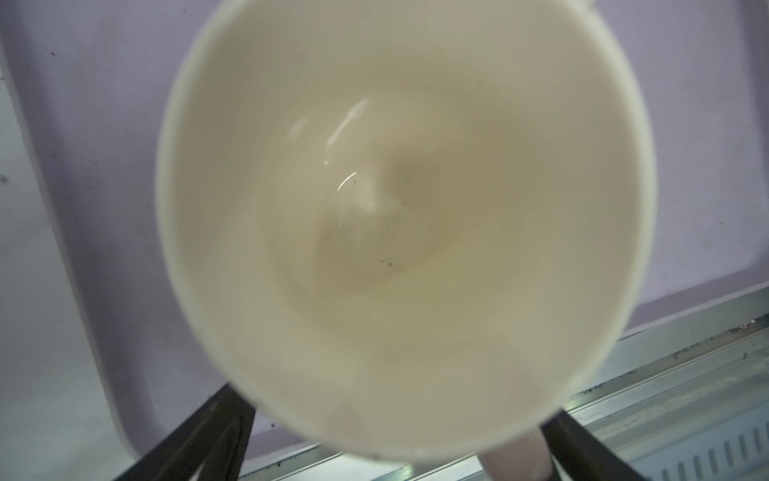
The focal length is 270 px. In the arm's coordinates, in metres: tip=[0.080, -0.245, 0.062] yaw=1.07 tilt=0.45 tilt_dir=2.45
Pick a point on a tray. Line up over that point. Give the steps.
Tray: at (94, 55)
Where the gripper would land: (368, 331)
Offset right in the image ≈ -0.131 m
Offset up in the image ≈ 0.129 m
Image right, in the arm's axes = (cos(yaw), sin(yaw)) = (cos(1.07), sin(1.07)) = (0.480, 0.877)
Image up, in the arm's axes = (-sin(yaw), cos(yaw)) = (-0.877, 0.480)
Move = offset right * image right + offset up * image up = -0.131 * (0.480, 0.877) + 0.129 * (-0.877, 0.480) = (-0.176, -0.053) m
Target = tip + move = (0.080, -0.245) + (-0.176, -0.053) = (-0.096, -0.298) m
Length of the move = sqrt((-0.176)^2 + (-0.053)^2) = 0.184 m
Already lined up (within 0.02 m)? 0.184 >= 0.02, so no
